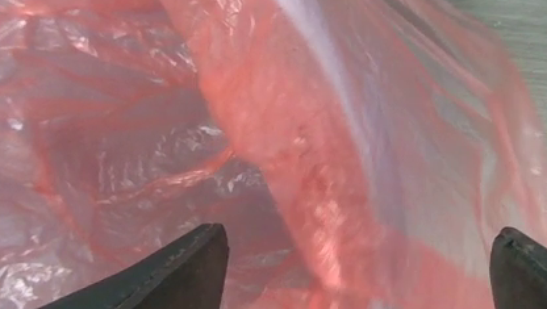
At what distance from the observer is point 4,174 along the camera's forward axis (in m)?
0.295

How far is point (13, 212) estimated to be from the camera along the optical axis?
29.5 cm

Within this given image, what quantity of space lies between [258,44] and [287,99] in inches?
0.75

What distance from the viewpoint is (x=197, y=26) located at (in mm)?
195

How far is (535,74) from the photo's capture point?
382 millimetres

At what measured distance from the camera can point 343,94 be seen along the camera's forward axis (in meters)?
0.159

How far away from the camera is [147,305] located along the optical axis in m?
0.101

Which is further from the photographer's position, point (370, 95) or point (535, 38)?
point (535, 38)

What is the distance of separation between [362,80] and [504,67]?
10.58 inches

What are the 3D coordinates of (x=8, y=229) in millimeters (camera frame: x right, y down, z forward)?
(-124, 36, 292)

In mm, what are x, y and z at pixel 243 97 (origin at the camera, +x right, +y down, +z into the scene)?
(-9, -19, 193)

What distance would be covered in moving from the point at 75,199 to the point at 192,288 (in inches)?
8.02

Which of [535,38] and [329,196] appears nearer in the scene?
[329,196]

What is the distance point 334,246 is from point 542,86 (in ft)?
0.917

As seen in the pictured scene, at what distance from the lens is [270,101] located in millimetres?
183

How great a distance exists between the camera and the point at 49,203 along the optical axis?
303 mm
